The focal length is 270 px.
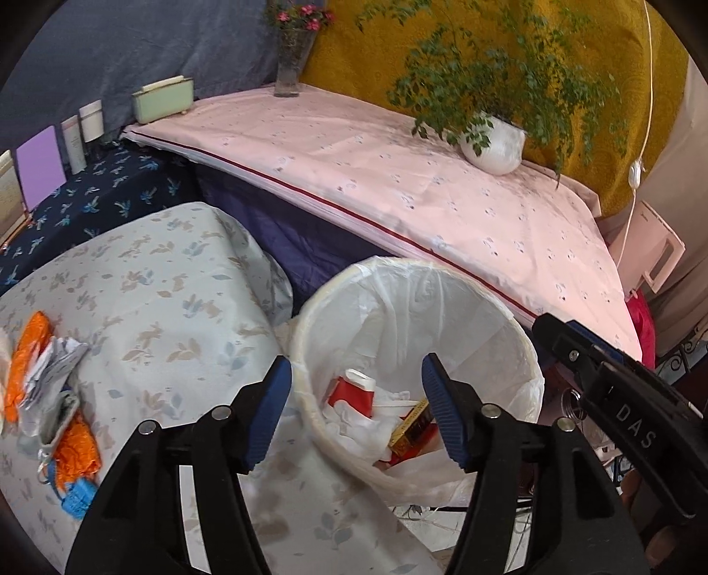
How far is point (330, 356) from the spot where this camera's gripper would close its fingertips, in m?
0.220

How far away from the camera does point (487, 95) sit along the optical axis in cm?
48.7

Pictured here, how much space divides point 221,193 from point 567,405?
38.59 inches

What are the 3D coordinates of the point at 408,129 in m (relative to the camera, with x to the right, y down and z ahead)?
(0.148, -0.435, 0.654)

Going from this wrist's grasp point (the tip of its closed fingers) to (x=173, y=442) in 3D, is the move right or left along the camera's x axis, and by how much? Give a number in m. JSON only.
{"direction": "left", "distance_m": 0.056}

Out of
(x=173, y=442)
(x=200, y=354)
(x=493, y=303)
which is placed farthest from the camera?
(x=493, y=303)

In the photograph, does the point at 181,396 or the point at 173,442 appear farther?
the point at 181,396

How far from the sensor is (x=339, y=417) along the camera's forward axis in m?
0.356

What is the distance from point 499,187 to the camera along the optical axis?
50.8 cm

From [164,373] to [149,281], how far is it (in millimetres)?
117

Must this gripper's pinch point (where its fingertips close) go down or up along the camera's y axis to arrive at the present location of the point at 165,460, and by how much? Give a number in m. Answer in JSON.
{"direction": "down", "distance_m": 0.017}

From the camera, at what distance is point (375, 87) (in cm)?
80.1

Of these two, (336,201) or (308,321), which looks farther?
(336,201)

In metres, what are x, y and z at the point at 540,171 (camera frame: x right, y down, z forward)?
(0.593, -0.371, 0.666)

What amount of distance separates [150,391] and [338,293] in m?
0.203

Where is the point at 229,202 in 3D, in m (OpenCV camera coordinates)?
(-0.342, -0.230, 0.659)

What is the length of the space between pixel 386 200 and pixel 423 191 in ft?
0.340

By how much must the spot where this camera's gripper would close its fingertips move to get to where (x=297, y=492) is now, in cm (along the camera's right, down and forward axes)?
(-4.0, 10.7, 1.4)

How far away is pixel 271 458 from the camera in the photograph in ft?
0.518

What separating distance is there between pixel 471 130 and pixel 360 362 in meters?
0.540

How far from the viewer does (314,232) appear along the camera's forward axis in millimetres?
592

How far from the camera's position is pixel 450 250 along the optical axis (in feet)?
0.987

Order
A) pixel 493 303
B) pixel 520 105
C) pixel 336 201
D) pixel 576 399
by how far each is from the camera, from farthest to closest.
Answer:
1. pixel 520 105
2. pixel 576 399
3. pixel 336 201
4. pixel 493 303

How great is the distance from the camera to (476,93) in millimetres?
489

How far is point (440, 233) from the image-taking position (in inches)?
12.42

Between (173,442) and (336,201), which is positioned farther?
(336,201)

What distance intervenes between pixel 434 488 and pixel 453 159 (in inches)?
24.47
